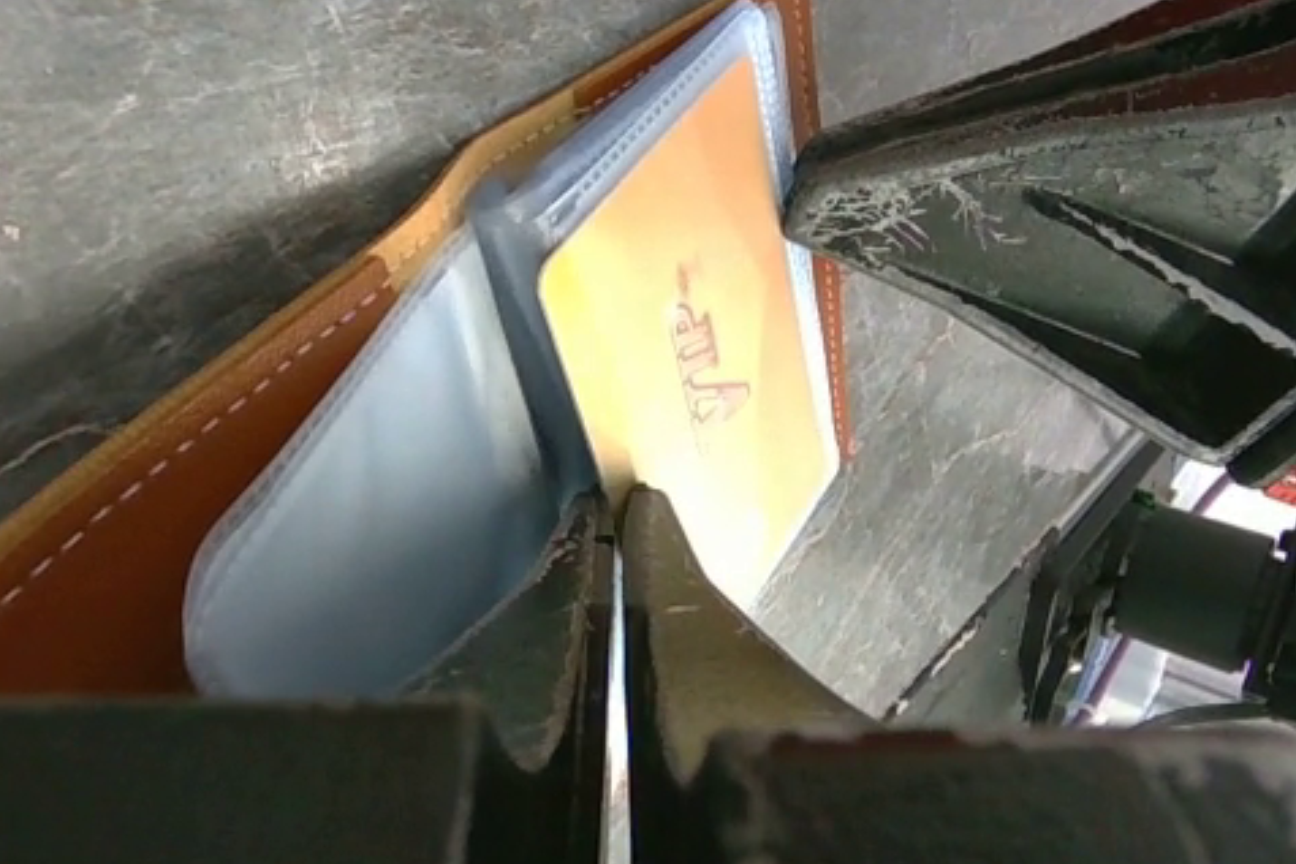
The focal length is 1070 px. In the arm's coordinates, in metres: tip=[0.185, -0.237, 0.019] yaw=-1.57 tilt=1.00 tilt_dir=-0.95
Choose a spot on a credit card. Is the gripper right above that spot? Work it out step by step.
Credit card: at (686, 338)
Where the gripper would land: (543, 493)
Error right in the image ≈ 0.015 m
Error up in the image ≈ 0.023 m
Image right, in the arm's axes = (cos(yaw), sin(yaw)) = (cos(-1.57), sin(-1.57)) = (0.001, -1.000)
Image up, in the arm's axes = (-sin(yaw), cos(yaw)) = (1.000, 0.001)
Move = error right × image right + error up × image up = 0.015 × (0.001, -1.000) + 0.023 × (1.000, 0.001) = (0.023, -0.015) m
Target = tip + move = (0.185, -0.237) + (0.023, -0.015) = (0.208, -0.252) m
Length of the move = √(0.023² + (-0.015)²) = 0.027 m
Lined up (within 0.02 m)? 0.027 ≥ 0.02, so no
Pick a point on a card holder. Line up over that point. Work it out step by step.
Card holder: at (101, 569)
Where the gripper would land: (543, 493)
Error right in the image ≈ -0.066 m
Error up in the image ≈ 0.020 m (as if seen from straight overhead; perspective puts the point's pixel below the landing spot)
Image right, in the arm's axes = (cos(yaw), sin(yaw)) = (cos(-1.57), sin(-1.57)) = (0.001, -1.000)
Image up, in the arm's axes = (-sin(yaw), cos(yaw)) = (1.000, 0.001)
Move = error right × image right + error up × image up = -0.066 × (0.001, -1.000) + 0.020 × (1.000, 0.001) = (0.020, 0.066) m
Target = tip + move = (0.185, -0.237) + (0.020, 0.066) = (0.205, -0.171) m
Length of the move = √(0.020² + 0.066²) = 0.069 m
Lined up before moving (within 0.02 m)? 0.069 ≥ 0.02, so no
